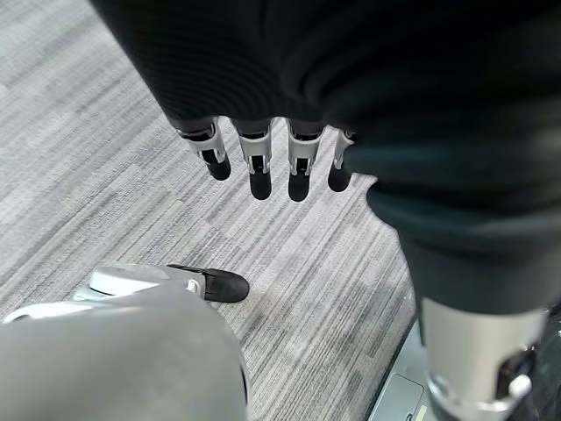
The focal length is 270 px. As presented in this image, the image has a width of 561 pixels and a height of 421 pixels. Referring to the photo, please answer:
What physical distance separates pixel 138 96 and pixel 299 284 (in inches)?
20.84

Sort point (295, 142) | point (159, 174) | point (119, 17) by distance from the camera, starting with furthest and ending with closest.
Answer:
point (159, 174) > point (295, 142) > point (119, 17)

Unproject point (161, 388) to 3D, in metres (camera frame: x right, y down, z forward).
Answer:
(-0.067, 0.087, 0.149)

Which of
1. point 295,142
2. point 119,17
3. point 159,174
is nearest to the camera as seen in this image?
point 119,17

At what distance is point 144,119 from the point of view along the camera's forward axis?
22.70 inches

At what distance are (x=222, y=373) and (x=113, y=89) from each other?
0.625m

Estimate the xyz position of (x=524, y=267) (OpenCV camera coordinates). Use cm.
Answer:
(5.7, 1.0, 6.6)

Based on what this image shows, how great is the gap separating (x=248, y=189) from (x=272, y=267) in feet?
0.603

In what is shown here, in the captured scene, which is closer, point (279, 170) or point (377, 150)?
point (377, 150)

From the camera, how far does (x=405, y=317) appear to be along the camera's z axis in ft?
2.277

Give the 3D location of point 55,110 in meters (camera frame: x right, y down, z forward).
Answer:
(-0.456, -0.231, 0.542)

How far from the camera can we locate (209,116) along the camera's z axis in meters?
0.115

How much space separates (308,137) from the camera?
0.154 meters

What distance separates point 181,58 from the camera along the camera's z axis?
7.9 cm

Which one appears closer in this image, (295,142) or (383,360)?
(295,142)

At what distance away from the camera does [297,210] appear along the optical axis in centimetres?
63.7

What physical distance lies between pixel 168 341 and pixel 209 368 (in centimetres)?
3.3

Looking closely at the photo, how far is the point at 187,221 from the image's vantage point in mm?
574

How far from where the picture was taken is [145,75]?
0.283 feet

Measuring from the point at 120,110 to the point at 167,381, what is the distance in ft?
1.955

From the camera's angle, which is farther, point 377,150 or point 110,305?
point 110,305

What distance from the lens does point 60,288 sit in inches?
20.23

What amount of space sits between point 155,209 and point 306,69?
1.857ft
